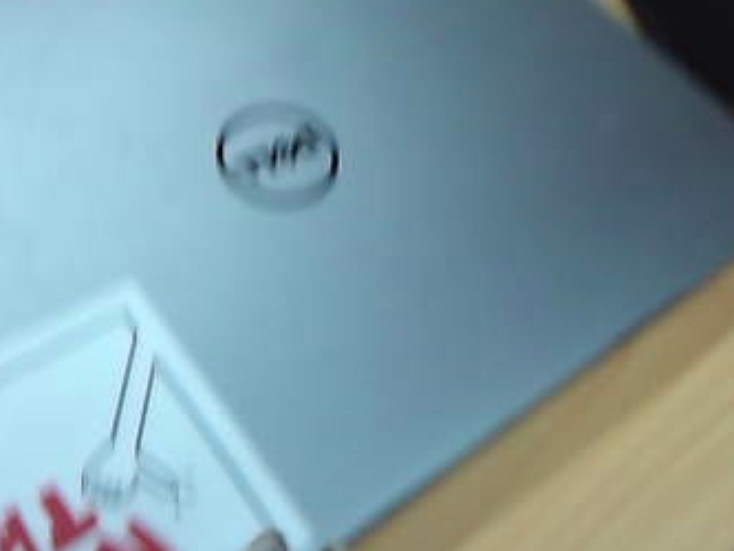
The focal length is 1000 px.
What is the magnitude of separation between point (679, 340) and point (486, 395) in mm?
83

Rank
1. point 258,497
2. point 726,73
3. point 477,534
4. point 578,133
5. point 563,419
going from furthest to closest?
point 726,73
point 578,133
point 563,419
point 477,534
point 258,497

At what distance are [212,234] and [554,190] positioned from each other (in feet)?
0.38

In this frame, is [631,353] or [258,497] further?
[631,353]

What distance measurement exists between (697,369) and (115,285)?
185mm

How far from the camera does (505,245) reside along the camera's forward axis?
32.0cm

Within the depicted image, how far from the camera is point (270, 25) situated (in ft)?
1.17

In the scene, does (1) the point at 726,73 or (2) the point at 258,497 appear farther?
(1) the point at 726,73

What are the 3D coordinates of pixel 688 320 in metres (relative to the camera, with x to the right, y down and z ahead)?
(0.109, 0.015, 0.338)

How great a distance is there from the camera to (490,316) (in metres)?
0.30

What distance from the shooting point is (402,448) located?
0.904 feet

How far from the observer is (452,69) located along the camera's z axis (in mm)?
361

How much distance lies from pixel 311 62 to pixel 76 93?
8.1 centimetres

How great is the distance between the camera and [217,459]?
265mm

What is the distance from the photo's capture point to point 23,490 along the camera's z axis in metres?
0.25

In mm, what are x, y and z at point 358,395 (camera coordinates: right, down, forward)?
(-2, 33, 282)

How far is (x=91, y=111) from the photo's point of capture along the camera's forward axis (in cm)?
32.1

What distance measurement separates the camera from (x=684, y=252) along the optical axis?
0.33m

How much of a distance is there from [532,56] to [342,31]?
0.238 feet

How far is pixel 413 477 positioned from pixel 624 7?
0.25 meters

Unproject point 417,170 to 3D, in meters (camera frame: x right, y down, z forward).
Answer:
(0.017, -0.035, 0.331)

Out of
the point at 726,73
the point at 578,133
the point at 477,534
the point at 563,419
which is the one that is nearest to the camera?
the point at 477,534

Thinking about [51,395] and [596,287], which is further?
[596,287]
